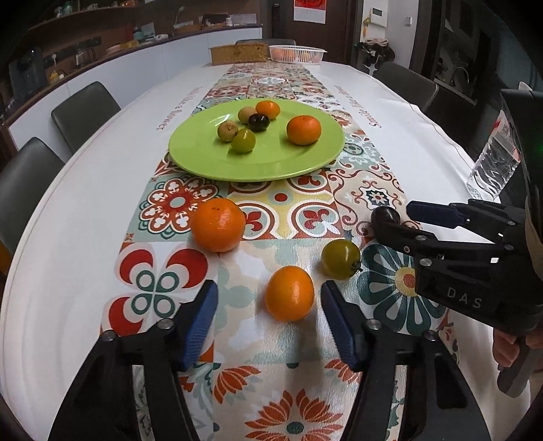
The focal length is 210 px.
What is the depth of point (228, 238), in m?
0.138
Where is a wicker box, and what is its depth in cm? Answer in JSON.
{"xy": [239, 53], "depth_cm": 66.7}
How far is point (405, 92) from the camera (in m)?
0.479
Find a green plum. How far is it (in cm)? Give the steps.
Pixel: (340, 259)
Edge pixels: (340, 239), (340, 280)
Span in pixels = 280 − 239 = 41 px
Physical span ≈ 2.7 cm
Distance = focal length × physical span ÷ span in pixels = 210 × 2.7 ÷ 41 = 13.8 cm
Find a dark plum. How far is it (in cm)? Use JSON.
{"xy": [384, 217], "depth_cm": 15.1}
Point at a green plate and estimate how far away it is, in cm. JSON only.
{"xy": [210, 166], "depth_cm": 19.4}
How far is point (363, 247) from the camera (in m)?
0.158
